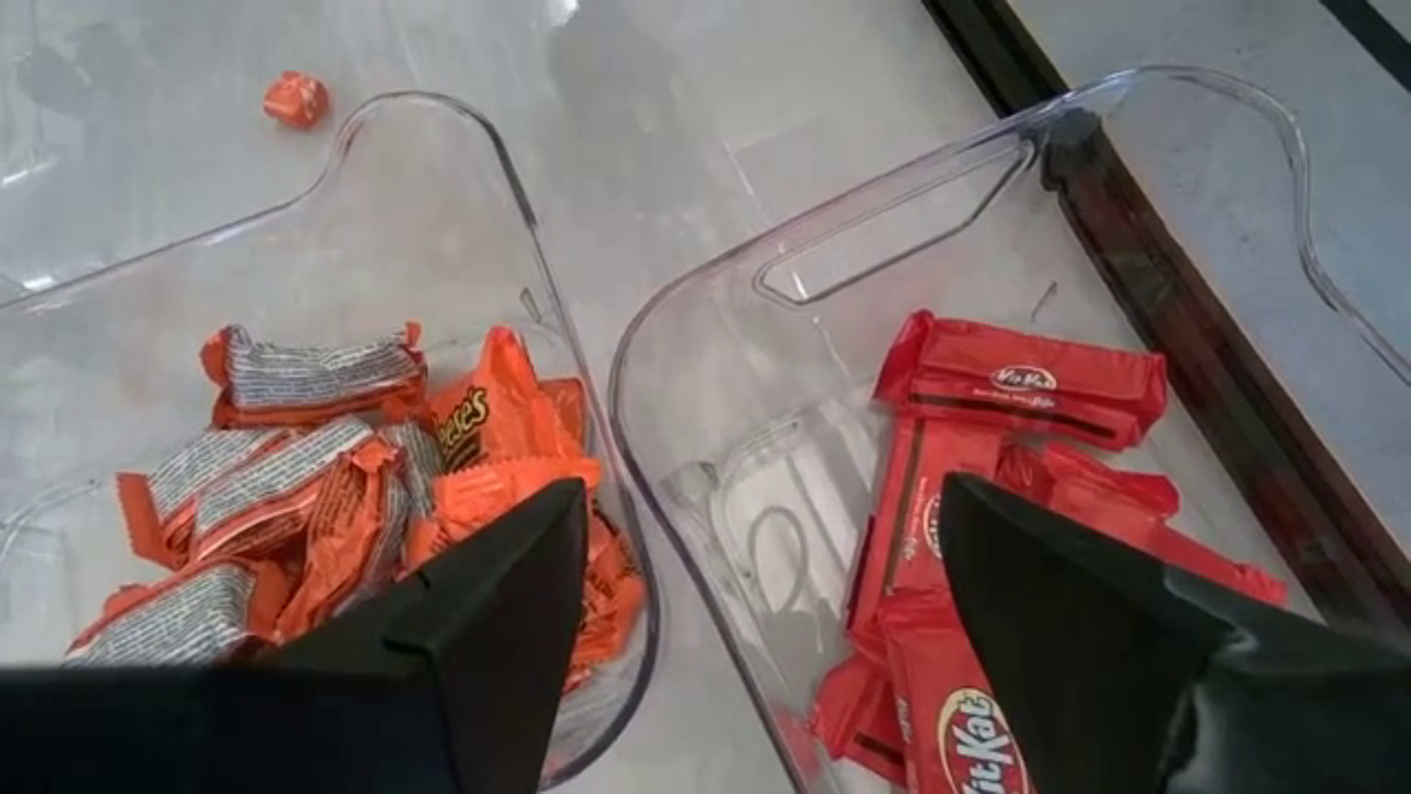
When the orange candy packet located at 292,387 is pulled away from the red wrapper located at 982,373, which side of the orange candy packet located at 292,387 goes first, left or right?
left
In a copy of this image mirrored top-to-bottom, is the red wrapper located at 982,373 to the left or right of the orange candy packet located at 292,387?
right
